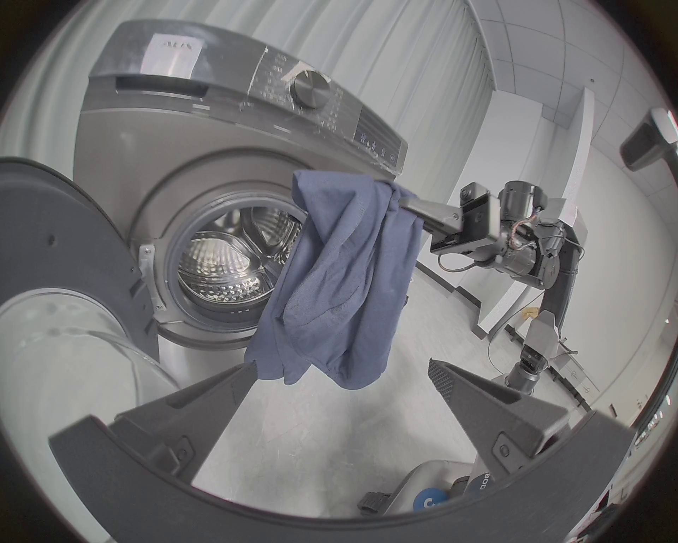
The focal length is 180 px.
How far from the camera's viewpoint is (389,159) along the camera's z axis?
36.4 centimetres

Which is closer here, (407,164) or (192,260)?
(192,260)

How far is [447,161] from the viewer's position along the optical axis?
1566 mm

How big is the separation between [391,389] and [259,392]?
57.4 centimetres

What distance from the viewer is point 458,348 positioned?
4.057 ft

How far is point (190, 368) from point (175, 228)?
0.368 meters

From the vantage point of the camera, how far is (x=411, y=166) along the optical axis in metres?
1.298

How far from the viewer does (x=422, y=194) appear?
5.391 feet

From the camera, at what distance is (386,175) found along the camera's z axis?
401 mm

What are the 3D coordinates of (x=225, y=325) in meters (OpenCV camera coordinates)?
(-0.259, 0.127, 0.369)

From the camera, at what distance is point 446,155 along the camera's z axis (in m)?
1.491

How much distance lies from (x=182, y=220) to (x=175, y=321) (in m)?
0.208

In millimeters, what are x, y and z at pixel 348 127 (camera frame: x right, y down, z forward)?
(17, -245, 266)

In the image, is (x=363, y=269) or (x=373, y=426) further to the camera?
(x=373, y=426)

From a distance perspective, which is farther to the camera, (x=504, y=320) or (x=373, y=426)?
(x=504, y=320)

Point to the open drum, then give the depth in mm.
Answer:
(218, 266), 557 mm

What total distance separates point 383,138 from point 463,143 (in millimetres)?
2150

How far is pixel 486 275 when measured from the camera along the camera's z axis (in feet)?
6.930
